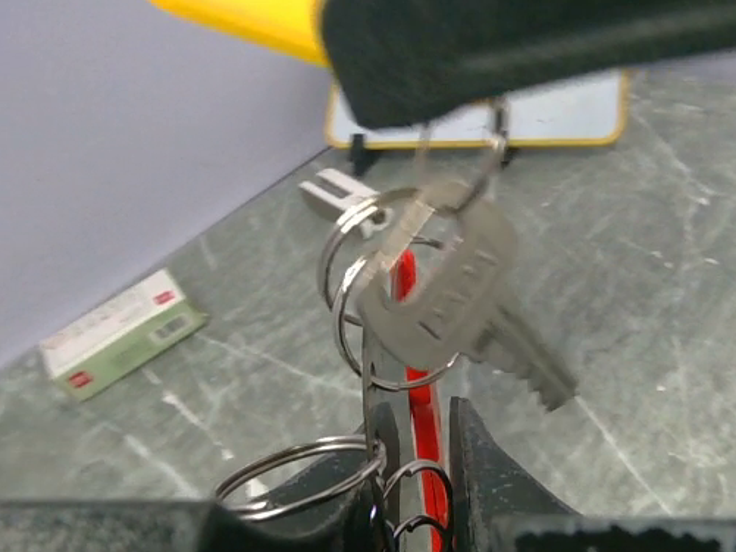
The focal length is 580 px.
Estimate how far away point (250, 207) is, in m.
0.59
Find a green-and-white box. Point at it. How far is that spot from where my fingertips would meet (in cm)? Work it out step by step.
Where the fingertips would meet: at (460, 414), depth: about 14.9 cm
Green-and-white box: at (121, 331), depth: about 44.2 cm
Ahead = object depth - fingertip depth = 44.2 - 14.9 = 29.3 cm
Right of the fingertips: about -26.0 cm
Down from the fingertips: about -2.7 cm
Distance = sqrt(ahead^2 + right^2 + down^2) = sqrt(29.3^2 + (-26.0)^2 + (-2.7)^2) = 39.3 cm
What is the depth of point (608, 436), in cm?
35.3
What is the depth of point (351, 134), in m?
0.58
